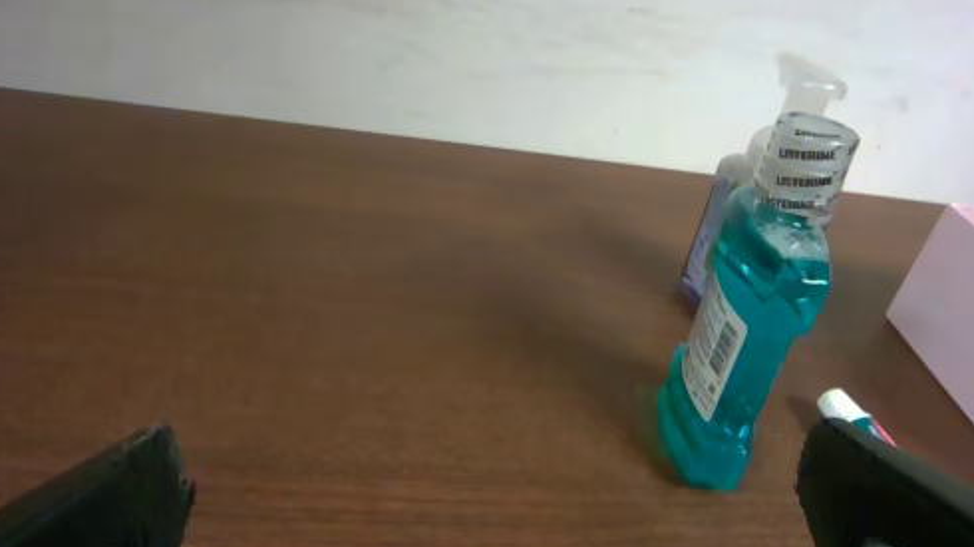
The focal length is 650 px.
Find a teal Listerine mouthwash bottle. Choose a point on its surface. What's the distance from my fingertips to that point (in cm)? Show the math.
Where the fingertips would meet: at (494, 456), depth ≈ 9.5 cm
Teal Listerine mouthwash bottle: at (770, 253), depth ≈ 25.9 cm
Ahead = object depth - fingertip depth = 25.9 - 9.5 = 16.4 cm
Right of the fingertips ≈ 10.9 cm
Down from the fingertips ≈ -2.3 cm
Total distance = sqrt(ahead^2 + right^2 + down^2) = sqrt(16.4^2 + 10.9^2 + (-2.3)^2) = 19.8 cm
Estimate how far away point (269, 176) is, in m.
0.514
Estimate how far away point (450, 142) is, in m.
0.627
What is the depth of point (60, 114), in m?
0.559
